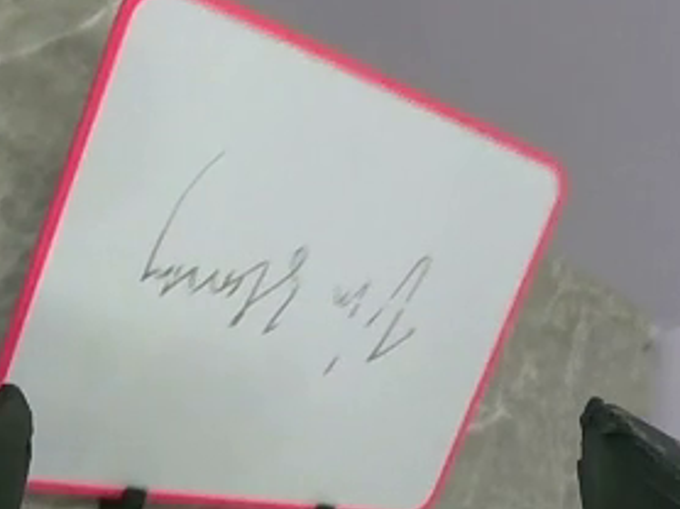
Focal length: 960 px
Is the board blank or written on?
It has dark handwriting on it.

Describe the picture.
A white board with a pinkish-red border and upside-down handwriting lies tilted on a grey-brown marbled surface, with dark gripper parts at the lower edges.

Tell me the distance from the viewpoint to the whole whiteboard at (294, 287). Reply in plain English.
From the lens, the whole whiteboard at (294, 287) is about 57.4 centimetres away.

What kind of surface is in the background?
A grey-brown, marble-patterned surface

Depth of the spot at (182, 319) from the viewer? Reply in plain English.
The spot at (182, 319) has a depth from the camera of 53.7 centimetres.

